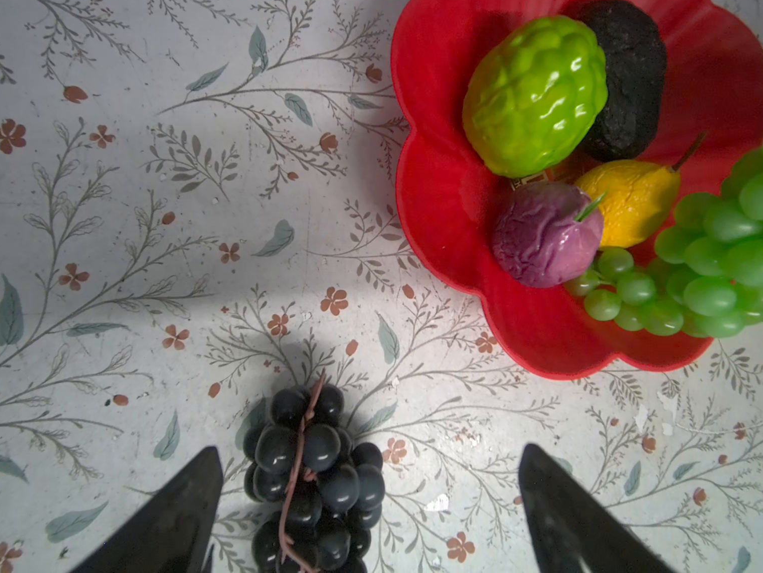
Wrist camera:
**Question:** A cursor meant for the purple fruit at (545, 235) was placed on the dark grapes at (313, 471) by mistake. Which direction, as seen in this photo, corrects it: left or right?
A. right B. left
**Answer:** A

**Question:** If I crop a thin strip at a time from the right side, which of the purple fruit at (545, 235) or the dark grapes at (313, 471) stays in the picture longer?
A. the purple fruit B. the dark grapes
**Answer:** B

